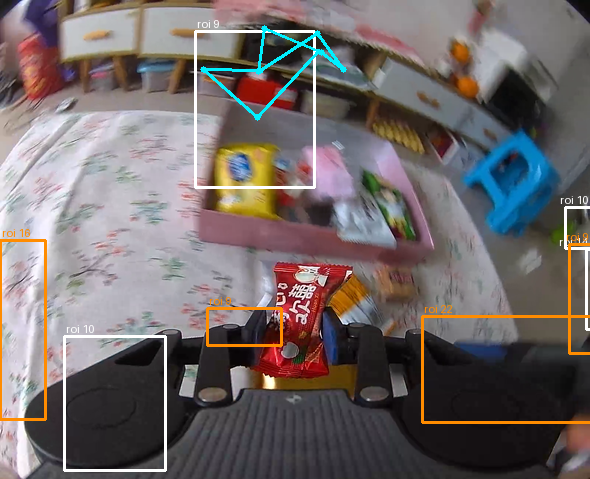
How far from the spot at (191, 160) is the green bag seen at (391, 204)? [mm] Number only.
235
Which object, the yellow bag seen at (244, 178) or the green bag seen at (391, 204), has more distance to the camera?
green bag
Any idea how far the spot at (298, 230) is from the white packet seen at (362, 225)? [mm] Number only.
63
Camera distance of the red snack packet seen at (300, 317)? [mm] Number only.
141
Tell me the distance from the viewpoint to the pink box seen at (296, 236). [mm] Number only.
244
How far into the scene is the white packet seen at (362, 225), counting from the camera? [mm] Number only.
251
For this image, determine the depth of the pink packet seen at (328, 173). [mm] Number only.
251
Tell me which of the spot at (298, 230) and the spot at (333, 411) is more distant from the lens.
spot at (298, 230)
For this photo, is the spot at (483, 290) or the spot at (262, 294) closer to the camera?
spot at (262, 294)
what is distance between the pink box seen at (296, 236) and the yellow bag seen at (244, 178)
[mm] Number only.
68
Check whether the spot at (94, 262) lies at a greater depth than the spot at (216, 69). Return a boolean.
false
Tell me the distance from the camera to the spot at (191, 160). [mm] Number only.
295
